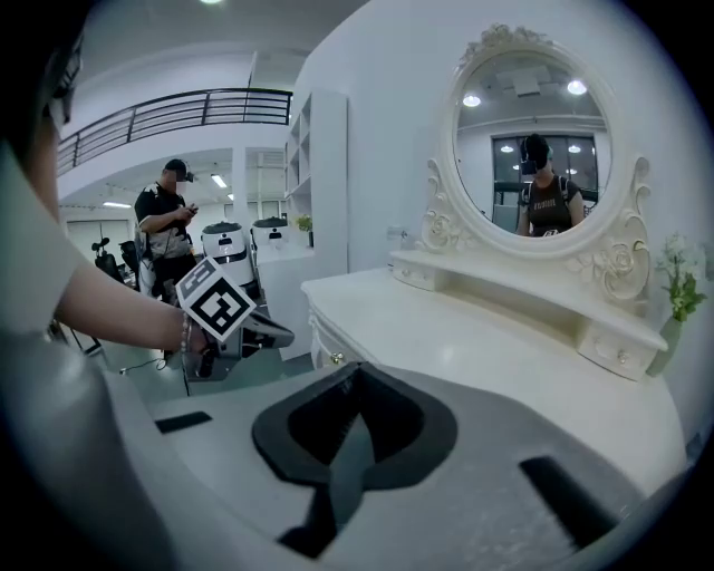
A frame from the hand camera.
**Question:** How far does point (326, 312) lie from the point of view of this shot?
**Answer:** approximately 36.8 centimetres

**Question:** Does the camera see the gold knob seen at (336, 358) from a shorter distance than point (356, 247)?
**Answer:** yep

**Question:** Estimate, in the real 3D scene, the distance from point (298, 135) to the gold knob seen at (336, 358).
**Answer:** approximately 180.8 centimetres

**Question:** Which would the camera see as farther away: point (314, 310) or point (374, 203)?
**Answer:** point (374, 203)

